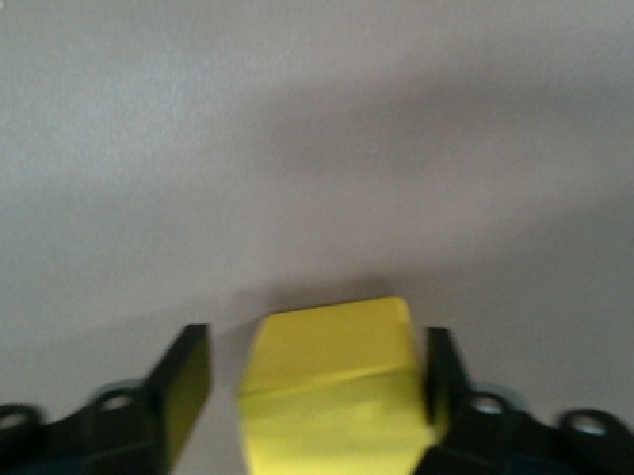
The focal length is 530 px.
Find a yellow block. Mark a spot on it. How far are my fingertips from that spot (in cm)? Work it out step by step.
Where the fingertips would meet: pixel (319, 352), depth ≈ 16.4 cm
Yellow block: pixel (331, 390), depth ≈ 13.2 cm
Forward = object depth - fingertip depth = 13.2 - 16.4 = -3.2 cm
Right of the fingertips ≈ 0.5 cm
Down from the fingertips ≈ -0.2 cm
Straight-line distance = √(forward² + right² + down²) = √((-3.2)² + 0.5² + (-0.2)²) = 3.2 cm
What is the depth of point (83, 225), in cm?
17.8
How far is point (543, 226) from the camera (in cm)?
17.6
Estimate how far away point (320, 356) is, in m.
0.144
